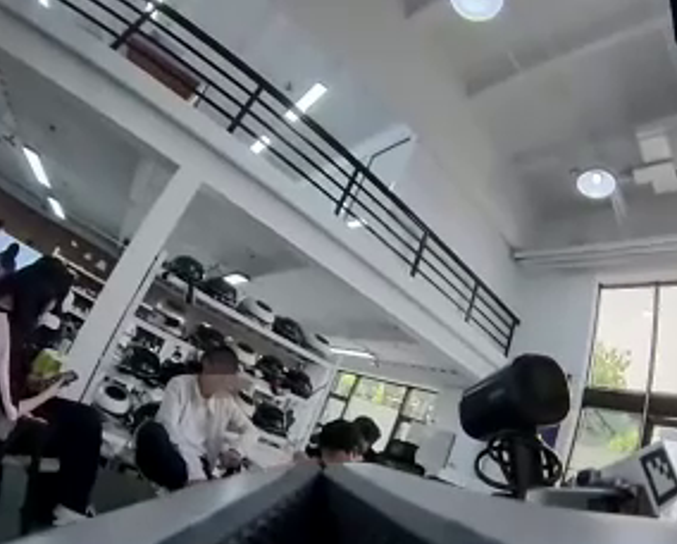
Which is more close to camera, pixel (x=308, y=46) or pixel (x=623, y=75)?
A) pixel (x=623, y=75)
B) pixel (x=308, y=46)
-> A
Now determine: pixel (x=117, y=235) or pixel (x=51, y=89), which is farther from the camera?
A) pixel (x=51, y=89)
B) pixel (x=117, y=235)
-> B
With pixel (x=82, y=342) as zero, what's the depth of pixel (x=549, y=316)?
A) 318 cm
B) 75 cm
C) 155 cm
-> A
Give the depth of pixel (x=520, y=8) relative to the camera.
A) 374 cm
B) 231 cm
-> A
